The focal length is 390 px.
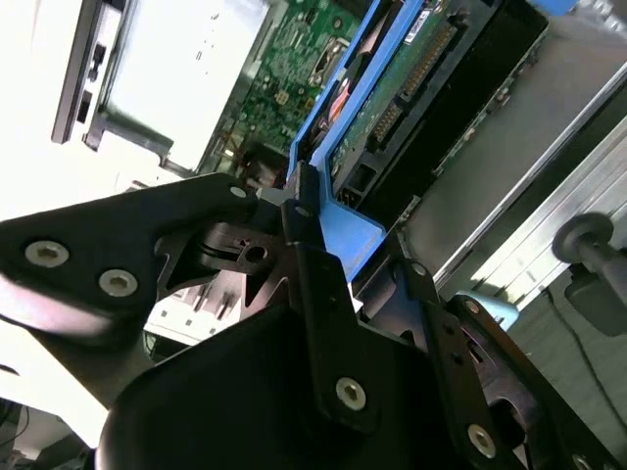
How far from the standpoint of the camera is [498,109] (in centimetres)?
41.9

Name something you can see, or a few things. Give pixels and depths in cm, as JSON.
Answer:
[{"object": "blue carrier", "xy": [338, 210], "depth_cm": 12.8}]

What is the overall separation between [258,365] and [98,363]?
0.03m

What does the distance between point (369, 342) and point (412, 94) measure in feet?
0.26

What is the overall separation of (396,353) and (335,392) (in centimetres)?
2.7

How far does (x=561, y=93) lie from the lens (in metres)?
0.33

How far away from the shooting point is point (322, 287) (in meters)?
0.09

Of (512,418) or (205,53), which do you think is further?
(205,53)

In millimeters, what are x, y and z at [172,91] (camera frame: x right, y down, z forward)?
(-100, -102, 277)

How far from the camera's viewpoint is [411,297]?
0.11m

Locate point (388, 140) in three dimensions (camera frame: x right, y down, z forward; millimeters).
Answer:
(26, -31, 131)

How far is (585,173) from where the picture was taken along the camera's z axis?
49.4cm

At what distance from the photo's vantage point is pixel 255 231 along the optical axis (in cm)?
10.4

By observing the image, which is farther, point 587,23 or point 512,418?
point 587,23

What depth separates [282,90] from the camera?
0.41 meters

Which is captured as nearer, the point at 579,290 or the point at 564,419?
the point at 564,419

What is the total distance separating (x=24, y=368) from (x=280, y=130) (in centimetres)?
39.5

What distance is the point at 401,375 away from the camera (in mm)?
82
